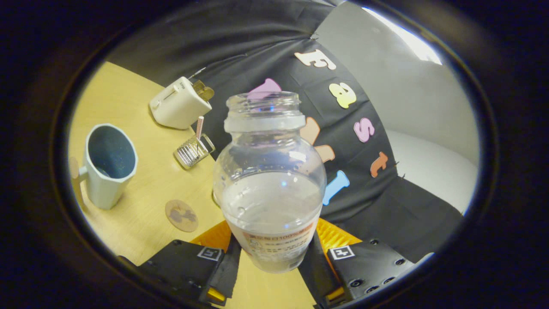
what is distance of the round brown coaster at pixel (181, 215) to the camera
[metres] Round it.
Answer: 0.21 m
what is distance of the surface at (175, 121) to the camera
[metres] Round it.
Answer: 0.37 m
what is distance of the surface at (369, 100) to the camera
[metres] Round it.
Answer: 1.03 m
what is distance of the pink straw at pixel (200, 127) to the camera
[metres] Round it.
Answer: 0.31 m
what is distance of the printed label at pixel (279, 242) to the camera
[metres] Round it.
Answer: 0.07 m
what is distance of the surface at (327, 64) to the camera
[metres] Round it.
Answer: 0.90 m
